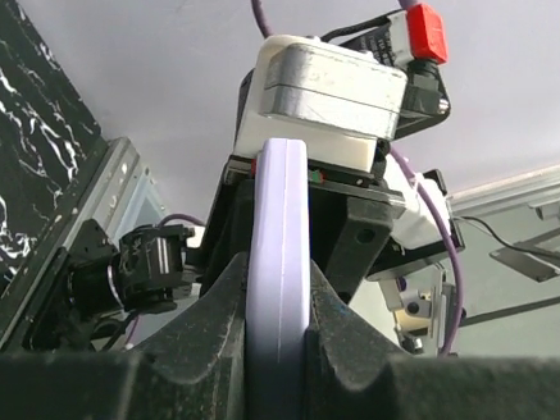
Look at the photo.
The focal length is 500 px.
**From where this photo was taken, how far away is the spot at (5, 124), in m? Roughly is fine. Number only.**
0.54

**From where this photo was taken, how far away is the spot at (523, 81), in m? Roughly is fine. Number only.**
0.70

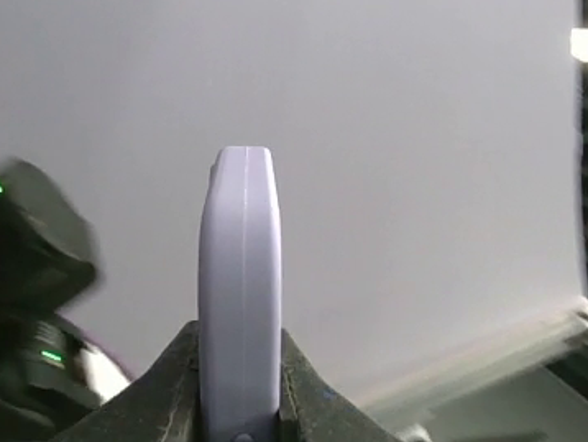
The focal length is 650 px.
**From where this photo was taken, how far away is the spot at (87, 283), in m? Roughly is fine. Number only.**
0.31

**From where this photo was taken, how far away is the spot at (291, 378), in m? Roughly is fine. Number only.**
0.10

